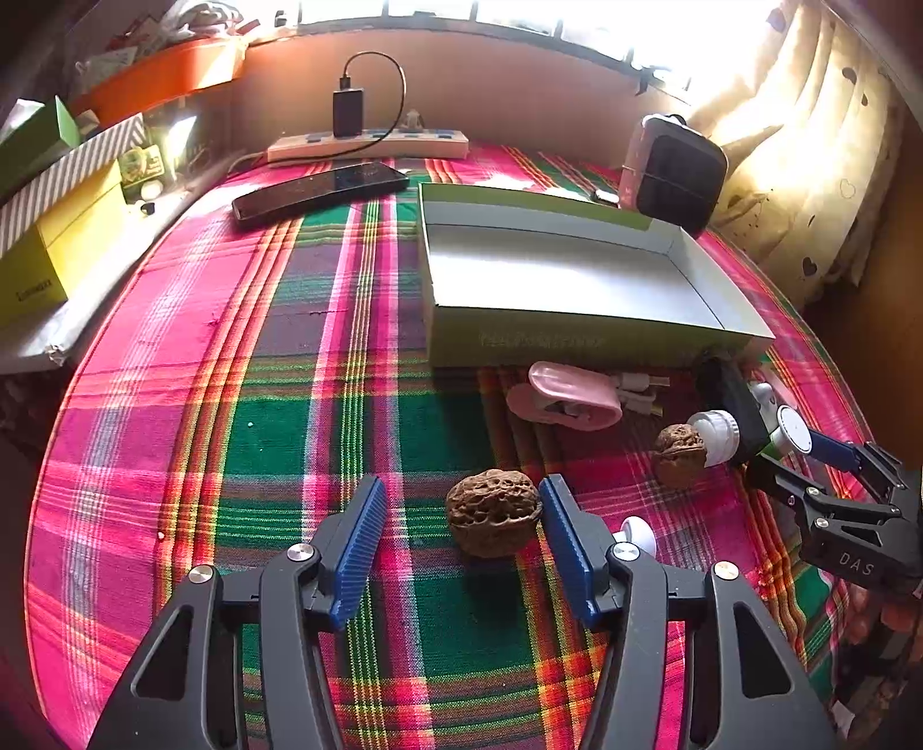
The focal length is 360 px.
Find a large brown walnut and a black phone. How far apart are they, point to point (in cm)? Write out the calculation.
Large brown walnut: at (494, 520), depth ≈ 10.3 cm
Black phone: at (321, 191), depth ≈ 25.3 cm
Difference in the image plane ≈ 24.8 cm
Depth difference = 25.3 − 10.3 = 15.0 cm
Total distance = √(difference in the image plane² + depth difference²) = √(24.8² + 15.0²) = 29.0 cm
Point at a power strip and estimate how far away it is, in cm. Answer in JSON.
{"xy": [419, 148], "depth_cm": 36.0}
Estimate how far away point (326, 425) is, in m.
0.140
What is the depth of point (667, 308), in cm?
22.8
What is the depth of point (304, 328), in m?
0.171
